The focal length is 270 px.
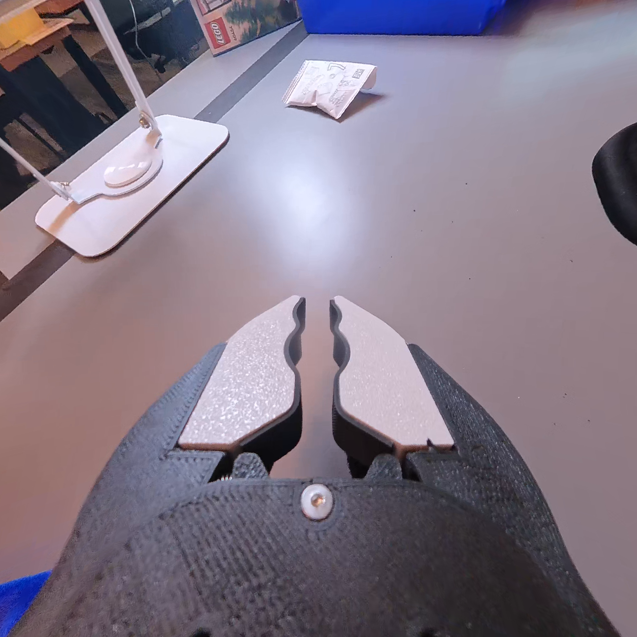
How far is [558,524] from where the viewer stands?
12.2 centimetres

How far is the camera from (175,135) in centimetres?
35.3

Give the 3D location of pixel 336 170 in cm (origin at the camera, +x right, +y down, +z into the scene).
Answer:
(1.8, -14.6, 26.4)

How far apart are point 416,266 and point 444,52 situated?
1.033 feet

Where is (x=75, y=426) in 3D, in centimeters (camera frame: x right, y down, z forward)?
(-17.6, 7.8, 19.5)

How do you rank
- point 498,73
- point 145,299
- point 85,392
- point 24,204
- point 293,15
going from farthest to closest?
point 293,15 > point 24,204 > point 498,73 > point 145,299 > point 85,392

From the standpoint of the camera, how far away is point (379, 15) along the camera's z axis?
354mm

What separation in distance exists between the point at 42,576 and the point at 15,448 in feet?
0.429

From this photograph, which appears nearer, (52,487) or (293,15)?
(52,487)

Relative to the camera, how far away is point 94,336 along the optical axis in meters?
0.230

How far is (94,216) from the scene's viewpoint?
12.00 inches

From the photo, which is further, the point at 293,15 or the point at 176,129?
the point at 293,15

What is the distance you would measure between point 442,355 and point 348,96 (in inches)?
11.90

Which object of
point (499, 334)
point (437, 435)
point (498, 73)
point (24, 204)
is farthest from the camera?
point (24, 204)

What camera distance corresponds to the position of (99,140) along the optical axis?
40.0 cm

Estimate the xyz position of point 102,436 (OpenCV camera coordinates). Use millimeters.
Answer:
(-150, 83, 187)

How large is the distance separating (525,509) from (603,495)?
124 mm

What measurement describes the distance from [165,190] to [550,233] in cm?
36.3

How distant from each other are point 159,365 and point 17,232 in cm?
31.2

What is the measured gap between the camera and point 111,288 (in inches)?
9.94

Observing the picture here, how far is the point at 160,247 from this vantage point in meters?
0.264

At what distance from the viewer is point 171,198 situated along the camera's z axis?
0.981 ft
